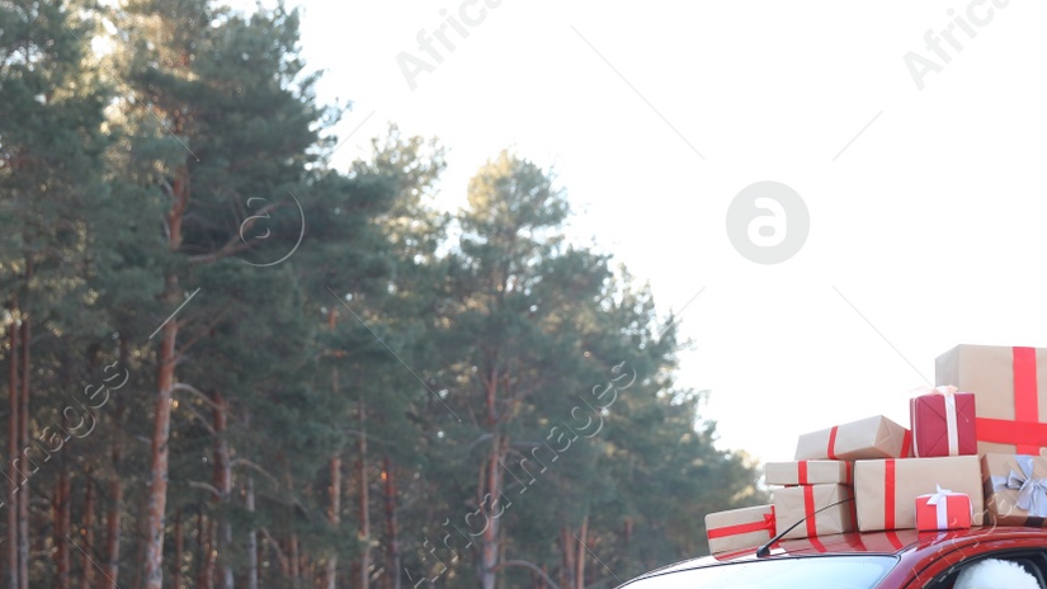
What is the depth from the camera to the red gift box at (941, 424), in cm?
645.3
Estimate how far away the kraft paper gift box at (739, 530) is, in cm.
707.4
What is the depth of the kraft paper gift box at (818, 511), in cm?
652.0
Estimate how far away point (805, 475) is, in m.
6.555
